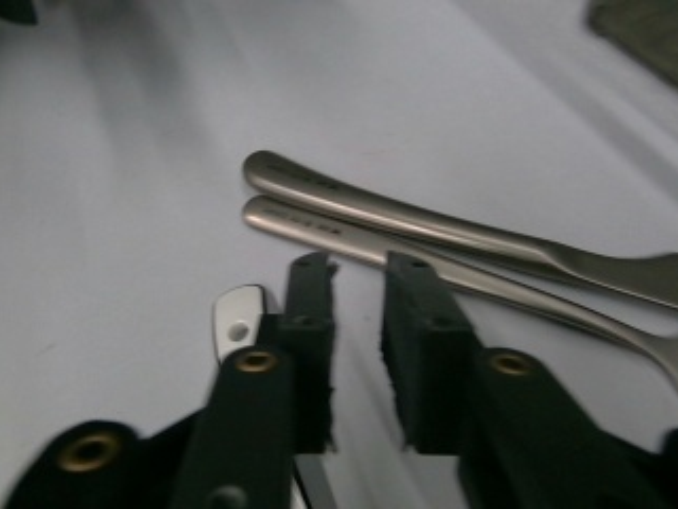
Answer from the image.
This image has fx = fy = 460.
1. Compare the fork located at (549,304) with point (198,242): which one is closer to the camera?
the fork located at (549,304)
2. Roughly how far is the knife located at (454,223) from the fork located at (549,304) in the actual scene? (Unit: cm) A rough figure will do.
4 centimetres
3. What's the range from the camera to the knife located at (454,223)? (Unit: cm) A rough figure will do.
14 centimetres
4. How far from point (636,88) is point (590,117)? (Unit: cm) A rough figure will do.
2 centimetres
